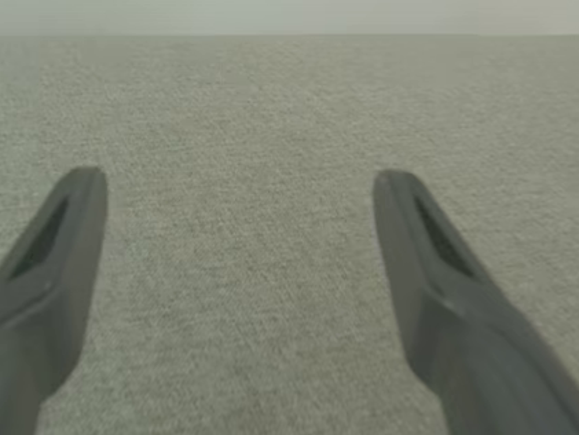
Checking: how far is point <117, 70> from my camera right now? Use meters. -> The depth is 0.274m.
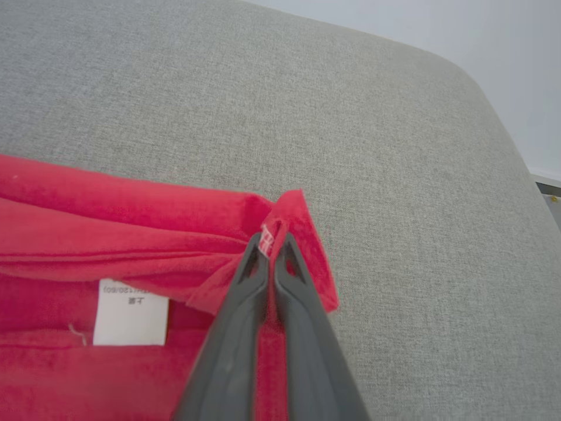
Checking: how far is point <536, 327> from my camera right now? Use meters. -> The depth is 0.173m.
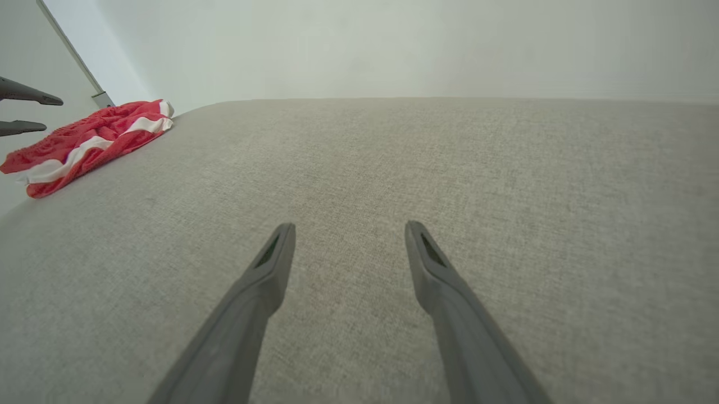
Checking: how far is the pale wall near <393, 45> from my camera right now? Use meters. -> The depth is 0.448m.
